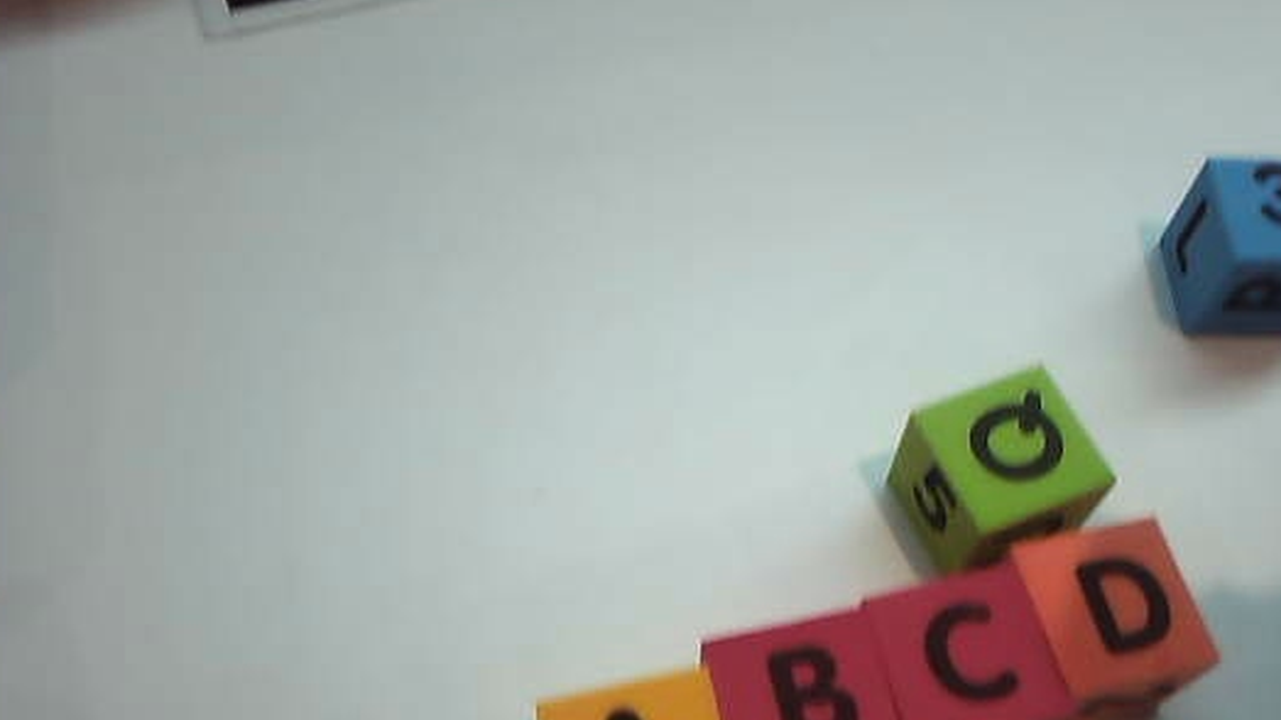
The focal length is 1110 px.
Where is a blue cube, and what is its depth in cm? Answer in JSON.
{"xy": [1260, 243], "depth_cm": 41.4}
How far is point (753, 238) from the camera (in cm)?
46.2
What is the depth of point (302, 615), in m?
0.37
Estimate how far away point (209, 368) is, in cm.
41.4
